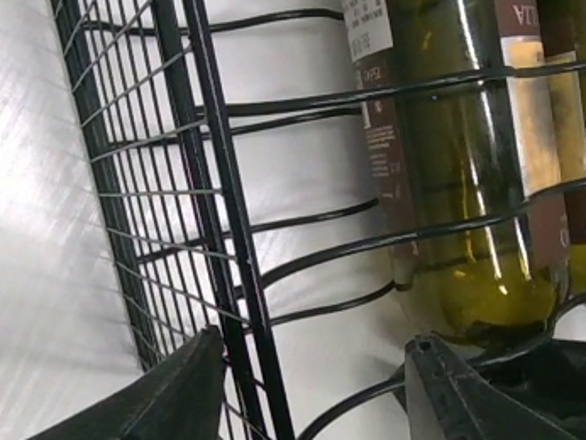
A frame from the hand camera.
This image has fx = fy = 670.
<question>Which of these is closer to the viewer: pixel (461,369) or pixel (561,115)?</question>
<answer>pixel (461,369)</answer>
<question>Please compute the straight-line distance between pixel (73,437) and pixel (298,403). (in inches)</question>
<answer>8.4 inches</answer>
<question>If I'm looking through this camera, how far away is pixel (65,396) (inches)?</question>
<answer>9.8 inches</answer>
